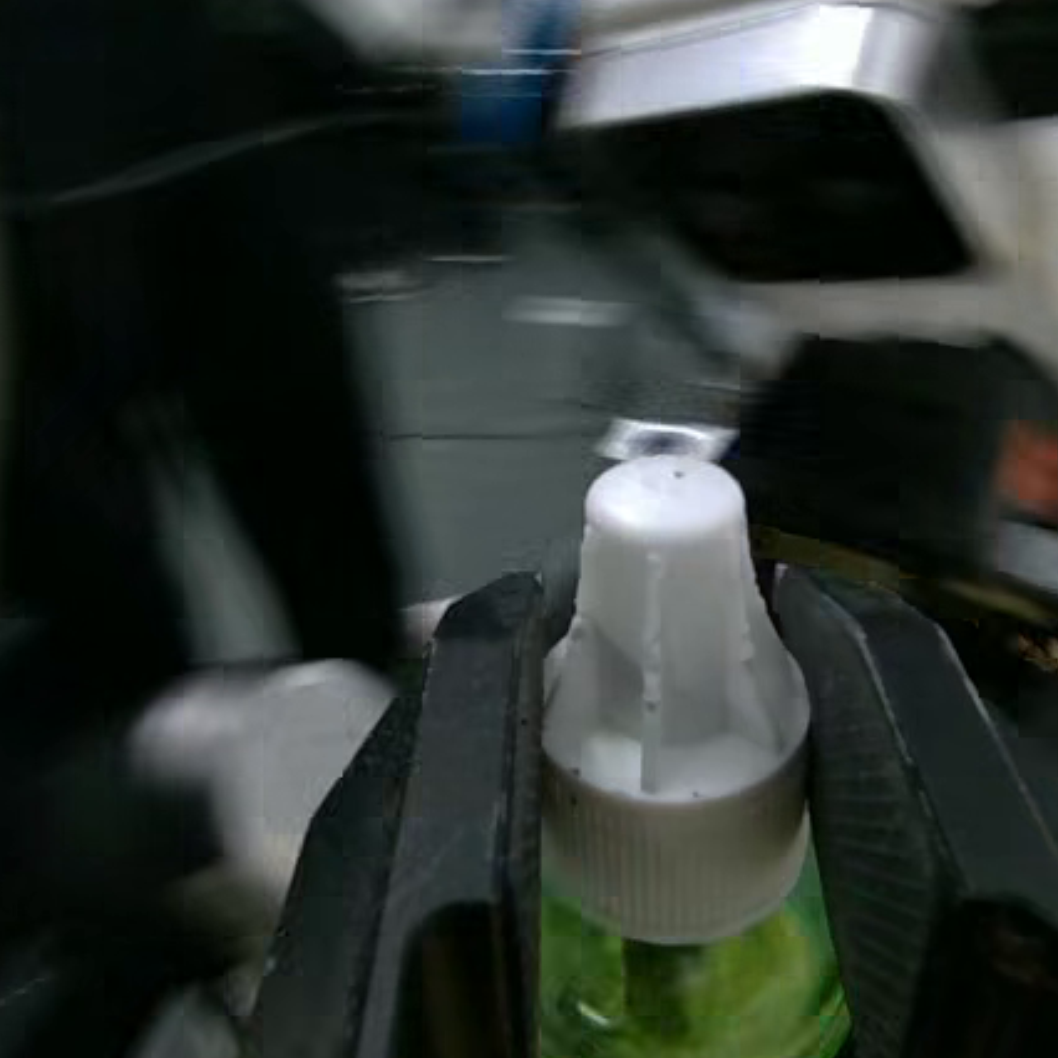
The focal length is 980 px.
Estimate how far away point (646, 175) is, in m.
0.108
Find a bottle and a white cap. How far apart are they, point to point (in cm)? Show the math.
Bottle: pixel (689, 959), depth ~ 9.1 cm
White cap: pixel (676, 699), depth ~ 8.1 cm
Gap across the image ~ 2.7 cm
Depth gap = 9.1 - 8.1 = 1.0 cm
Straight-line distance = sqrt(gap across the image**2 + depth gap**2) = sqrt(2.7**2 + 1.0**2) = 2.9 cm
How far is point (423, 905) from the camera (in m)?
0.058
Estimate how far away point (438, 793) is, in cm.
6.4
